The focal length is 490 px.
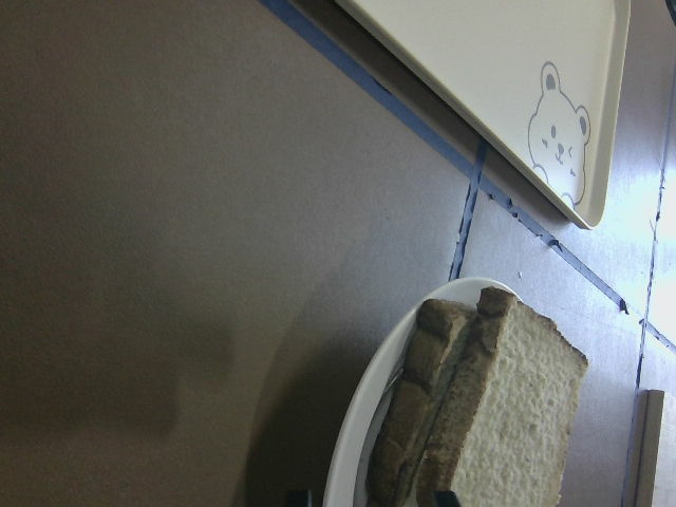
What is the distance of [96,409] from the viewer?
15.9 cm

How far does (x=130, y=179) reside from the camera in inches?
6.48

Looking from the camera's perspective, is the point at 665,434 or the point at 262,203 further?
the point at 665,434

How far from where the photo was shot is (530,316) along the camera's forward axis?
0.226m

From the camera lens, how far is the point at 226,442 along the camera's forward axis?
19.1cm

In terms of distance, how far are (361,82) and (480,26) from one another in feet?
0.393

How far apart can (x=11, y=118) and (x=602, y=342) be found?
0.497m

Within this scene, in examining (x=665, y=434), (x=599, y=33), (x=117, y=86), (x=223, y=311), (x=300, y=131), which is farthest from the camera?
(x=665, y=434)

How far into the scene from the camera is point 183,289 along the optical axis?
7.00 inches

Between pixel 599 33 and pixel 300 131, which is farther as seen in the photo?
pixel 599 33

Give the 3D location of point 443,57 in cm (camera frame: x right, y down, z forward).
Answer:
(6.0, -11.4, 28.2)

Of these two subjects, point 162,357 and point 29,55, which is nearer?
point 29,55

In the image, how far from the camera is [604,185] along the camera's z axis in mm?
434

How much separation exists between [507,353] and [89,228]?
0.174 metres

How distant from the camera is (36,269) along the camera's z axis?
146 mm

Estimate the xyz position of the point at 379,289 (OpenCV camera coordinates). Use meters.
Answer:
(0.021, 0.017, 0.250)

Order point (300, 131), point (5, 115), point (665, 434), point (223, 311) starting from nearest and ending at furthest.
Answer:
point (5, 115) → point (223, 311) → point (300, 131) → point (665, 434)

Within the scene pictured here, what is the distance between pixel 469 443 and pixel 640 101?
1.640 feet

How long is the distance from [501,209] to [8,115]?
0.925 feet

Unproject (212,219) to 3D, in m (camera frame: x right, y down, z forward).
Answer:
(-0.047, -0.014, 0.186)

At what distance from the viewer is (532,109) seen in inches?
14.18

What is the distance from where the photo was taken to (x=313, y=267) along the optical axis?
0.722ft

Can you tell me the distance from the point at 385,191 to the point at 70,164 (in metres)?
0.147
